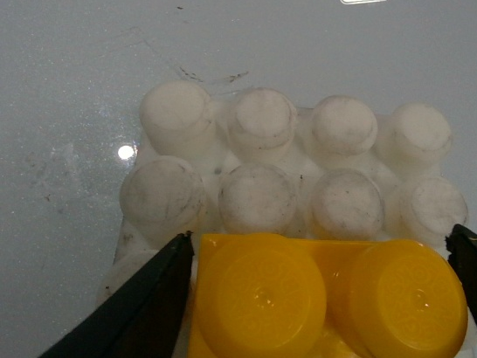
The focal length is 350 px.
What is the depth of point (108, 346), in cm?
6.1
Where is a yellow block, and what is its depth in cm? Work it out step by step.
Location: (276, 298)
Edges: (195, 296), (464, 296)
Size in the image = 464 - 195 = 269 px
Actual size ≈ 5.5 cm
Depth = focal length * actual size / size in the image = 350 * 5.5 / 269 = 7.2 cm
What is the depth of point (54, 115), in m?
0.154
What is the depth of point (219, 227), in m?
0.116
